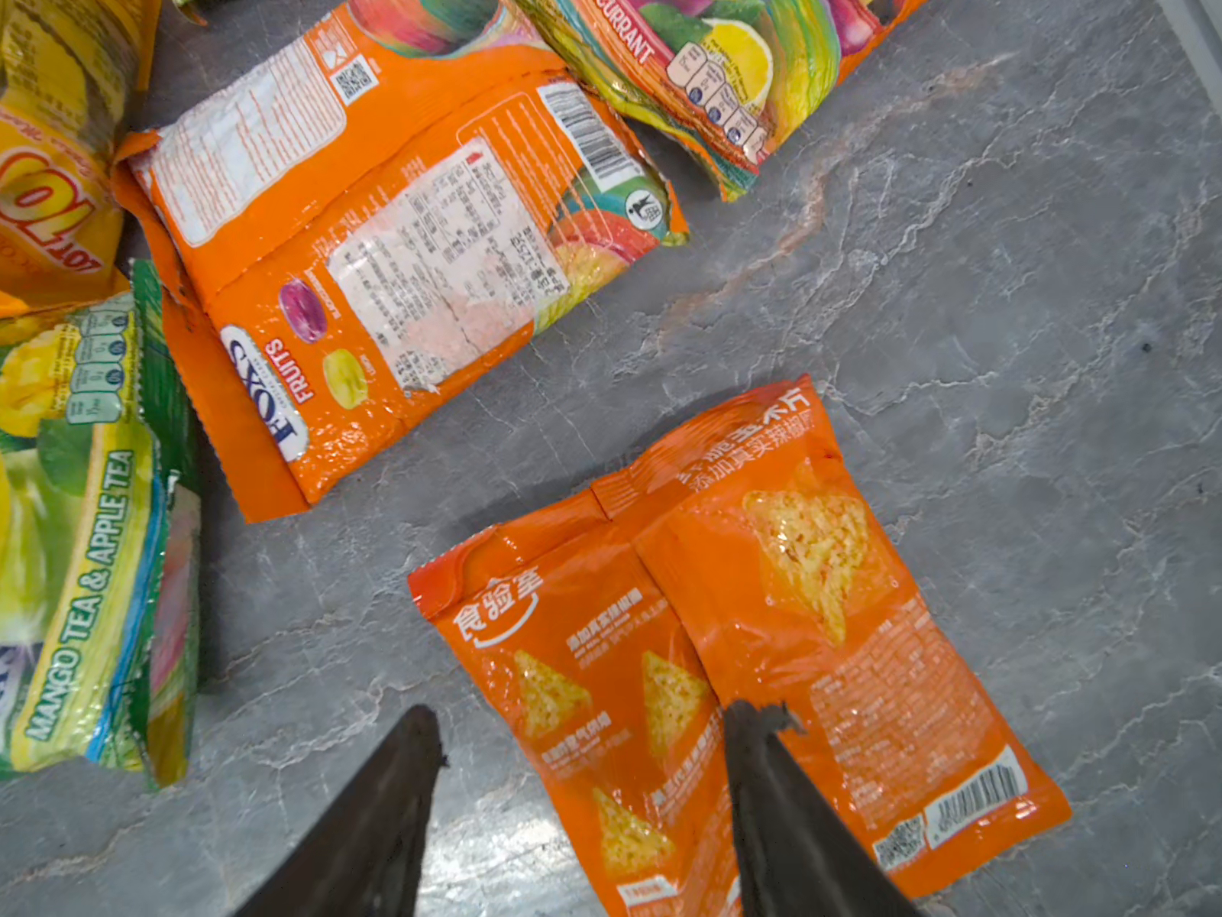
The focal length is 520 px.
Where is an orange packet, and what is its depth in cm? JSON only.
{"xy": [402, 196], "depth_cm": 15.1}
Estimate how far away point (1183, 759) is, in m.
0.157
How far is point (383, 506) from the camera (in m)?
0.168
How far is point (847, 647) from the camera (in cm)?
13.5
